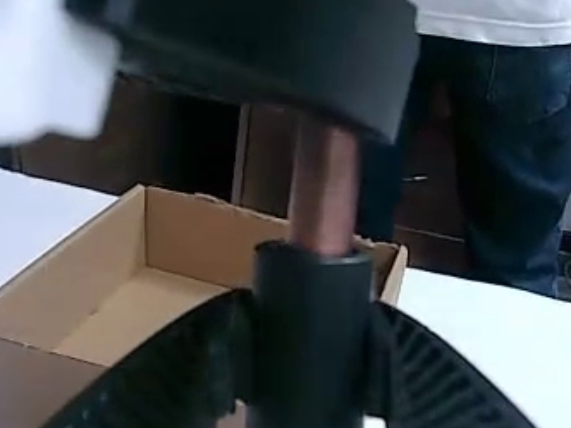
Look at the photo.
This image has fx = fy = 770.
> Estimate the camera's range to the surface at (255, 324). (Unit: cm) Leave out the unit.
13.3
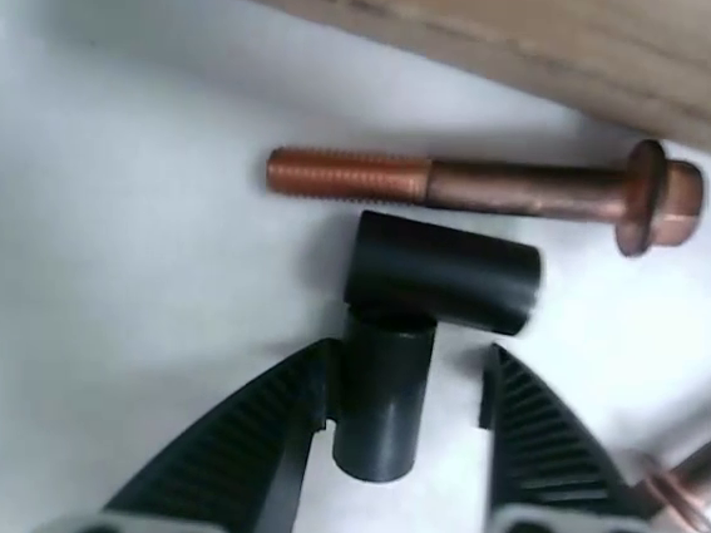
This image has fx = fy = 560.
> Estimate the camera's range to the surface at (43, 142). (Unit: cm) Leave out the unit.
11.9
